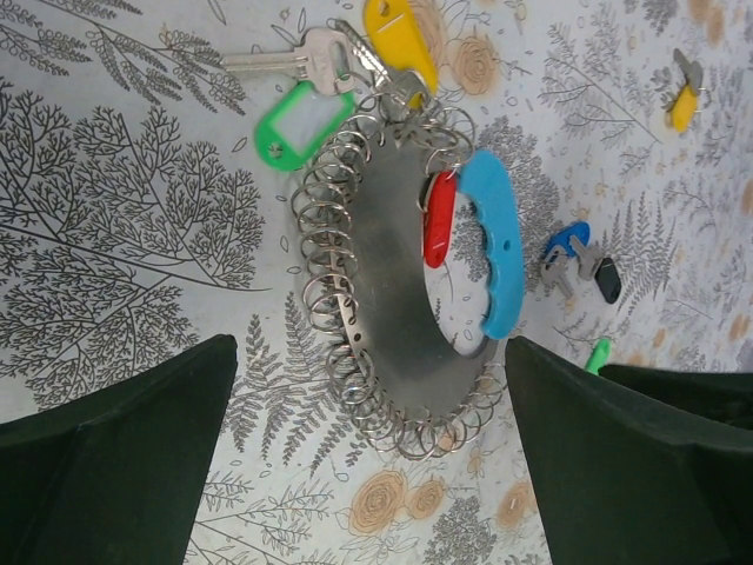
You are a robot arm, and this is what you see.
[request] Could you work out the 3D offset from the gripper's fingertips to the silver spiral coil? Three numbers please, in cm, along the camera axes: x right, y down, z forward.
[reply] [3.5, -9.5, 7.2]
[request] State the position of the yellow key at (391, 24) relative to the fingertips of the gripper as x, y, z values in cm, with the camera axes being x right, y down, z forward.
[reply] [0.9, -12.9, 4.0]
